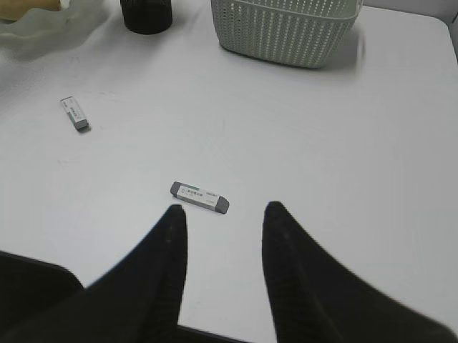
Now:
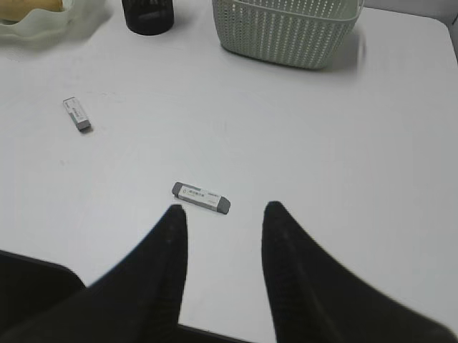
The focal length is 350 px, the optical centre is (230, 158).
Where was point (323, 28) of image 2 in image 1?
[322, 27]
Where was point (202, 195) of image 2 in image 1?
[201, 195]
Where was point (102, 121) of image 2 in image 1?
[100, 120]
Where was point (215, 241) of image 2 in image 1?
[213, 241]
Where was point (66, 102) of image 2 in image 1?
[63, 101]
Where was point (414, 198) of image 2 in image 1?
[414, 197]
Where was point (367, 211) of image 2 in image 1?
[367, 211]
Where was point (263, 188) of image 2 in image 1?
[262, 187]
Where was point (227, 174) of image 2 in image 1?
[226, 173]
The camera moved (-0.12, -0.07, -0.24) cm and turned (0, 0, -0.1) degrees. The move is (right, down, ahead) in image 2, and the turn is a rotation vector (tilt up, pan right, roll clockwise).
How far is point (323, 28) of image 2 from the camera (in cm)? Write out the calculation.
Match in image 1: (322, 27)
Lens distortion: small
Without the rotation = (322, 27) rotated by (0, 0, 0.1) degrees = (322, 27)
Disparity in x = 322 − 323 = -1 px, too small to triangulate
Depth by eye ≈ 43.9 cm
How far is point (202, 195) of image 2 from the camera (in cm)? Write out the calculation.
Match in image 1: (201, 195)
Lens distortion: small
Without the rotation = (201, 195) rotated by (0, 0, 0.1) degrees = (201, 195)
Disparity in x = 201 − 202 = -1 px, too small to triangulate
Depth by eye ≈ 36.5 cm
